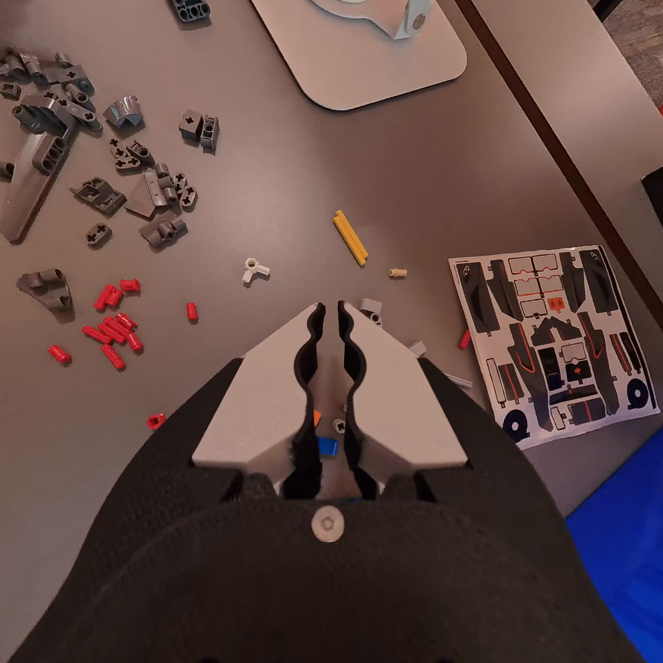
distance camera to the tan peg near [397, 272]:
20.2 cm
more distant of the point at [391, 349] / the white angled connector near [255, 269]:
The white angled connector near [255, 269]
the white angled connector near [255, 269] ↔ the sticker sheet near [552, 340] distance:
23.5 cm
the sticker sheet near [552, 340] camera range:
22.2 cm
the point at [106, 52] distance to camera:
19.1 cm
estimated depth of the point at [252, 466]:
6.3 cm
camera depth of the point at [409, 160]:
22.8 cm
